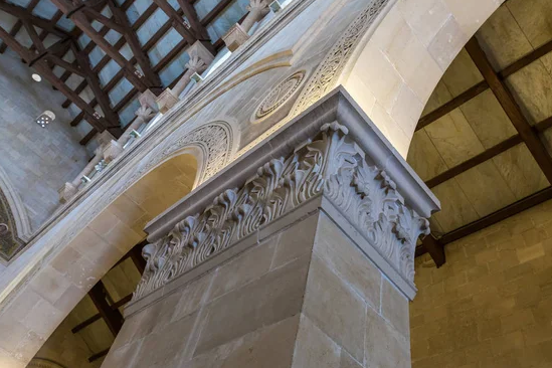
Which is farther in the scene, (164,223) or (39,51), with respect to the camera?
(39,51)

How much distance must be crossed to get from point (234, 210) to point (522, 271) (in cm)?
461

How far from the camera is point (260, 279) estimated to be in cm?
216

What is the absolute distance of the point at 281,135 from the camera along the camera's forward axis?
270 centimetres

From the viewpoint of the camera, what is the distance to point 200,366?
6.63 feet

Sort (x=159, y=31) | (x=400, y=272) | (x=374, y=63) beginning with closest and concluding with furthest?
(x=400, y=272), (x=374, y=63), (x=159, y=31)

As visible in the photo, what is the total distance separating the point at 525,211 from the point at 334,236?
17.2ft

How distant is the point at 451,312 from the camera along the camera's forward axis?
6.43 metres

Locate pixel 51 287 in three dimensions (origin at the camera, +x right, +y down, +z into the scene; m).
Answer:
(-2.36, 1.08, 5.54)

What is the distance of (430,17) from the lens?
3607 millimetres

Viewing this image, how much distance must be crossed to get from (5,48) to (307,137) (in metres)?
12.8

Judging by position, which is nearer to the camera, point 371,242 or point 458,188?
point 371,242

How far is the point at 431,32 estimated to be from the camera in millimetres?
3577

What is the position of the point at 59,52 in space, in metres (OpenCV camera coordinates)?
(-5.32, -3.23, 13.00)

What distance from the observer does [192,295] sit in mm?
2555

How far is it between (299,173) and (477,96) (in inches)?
186

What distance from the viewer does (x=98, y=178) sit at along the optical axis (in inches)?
363

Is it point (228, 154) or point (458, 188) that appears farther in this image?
point (458, 188)

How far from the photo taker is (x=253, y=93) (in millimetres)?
4481

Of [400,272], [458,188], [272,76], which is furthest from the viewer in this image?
[458,188]

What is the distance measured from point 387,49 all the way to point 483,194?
4.22m

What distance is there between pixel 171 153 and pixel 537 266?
4267 mm

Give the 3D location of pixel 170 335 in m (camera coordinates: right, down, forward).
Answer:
(-0.49, 0.70, 2.44)
